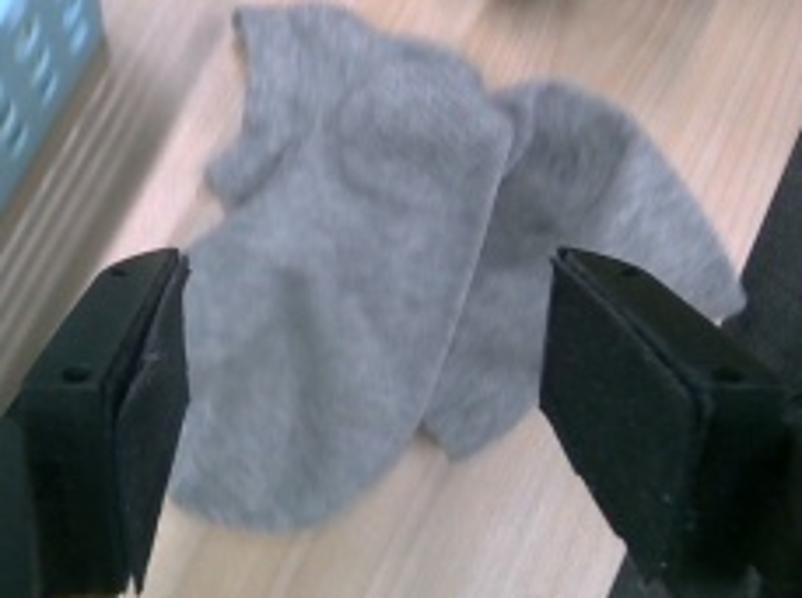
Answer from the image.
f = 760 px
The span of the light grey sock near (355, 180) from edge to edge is 7.6 cm.
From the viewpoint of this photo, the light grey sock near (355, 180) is 21.5 cm away.
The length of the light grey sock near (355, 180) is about 13.9 cm.
